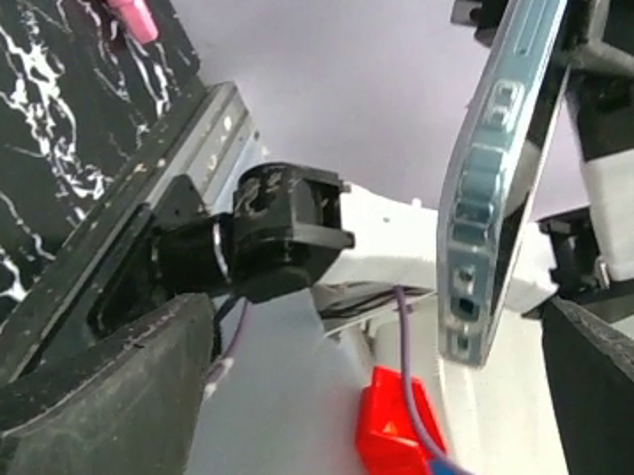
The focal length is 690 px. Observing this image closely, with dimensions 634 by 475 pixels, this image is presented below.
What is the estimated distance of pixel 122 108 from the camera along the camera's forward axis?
1.836ft

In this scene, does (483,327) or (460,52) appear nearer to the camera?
(483,327)

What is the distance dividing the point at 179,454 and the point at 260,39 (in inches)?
25.49

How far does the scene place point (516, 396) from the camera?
108.68 inches

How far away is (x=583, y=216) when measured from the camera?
22.62 inches

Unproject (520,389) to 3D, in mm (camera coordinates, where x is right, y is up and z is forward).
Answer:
(834, -624, 2777)

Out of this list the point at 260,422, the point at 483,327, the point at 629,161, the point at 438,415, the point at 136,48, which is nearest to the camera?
the point at 483,327

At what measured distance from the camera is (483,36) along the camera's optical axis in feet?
0.82

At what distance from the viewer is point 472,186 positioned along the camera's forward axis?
11.3cm

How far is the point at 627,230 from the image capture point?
47.0 centimetres

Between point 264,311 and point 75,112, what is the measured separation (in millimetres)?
290

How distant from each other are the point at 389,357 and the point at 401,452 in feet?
1.36

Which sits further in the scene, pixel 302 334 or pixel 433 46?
pixel 302 334

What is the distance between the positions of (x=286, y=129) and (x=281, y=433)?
337 mm

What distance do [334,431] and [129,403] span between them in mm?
739

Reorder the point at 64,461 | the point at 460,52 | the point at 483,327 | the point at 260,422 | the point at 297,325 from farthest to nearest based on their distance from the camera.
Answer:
the point at 297,325 → the point at 460,52 → the point at 260,422 → the point at 483,327 → the point at 64,461

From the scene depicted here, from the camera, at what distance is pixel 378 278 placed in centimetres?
52.0

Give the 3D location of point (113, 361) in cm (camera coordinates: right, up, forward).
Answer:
(-3.0, -1.8, 10.5)

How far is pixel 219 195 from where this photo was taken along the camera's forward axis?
68.5 centimetres

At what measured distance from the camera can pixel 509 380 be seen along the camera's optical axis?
9.234ft

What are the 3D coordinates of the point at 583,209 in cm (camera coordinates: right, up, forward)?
(23.1, 2.4, 58.0)

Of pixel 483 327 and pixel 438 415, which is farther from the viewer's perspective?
pixel 438 415

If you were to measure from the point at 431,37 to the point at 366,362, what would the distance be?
48.6cm
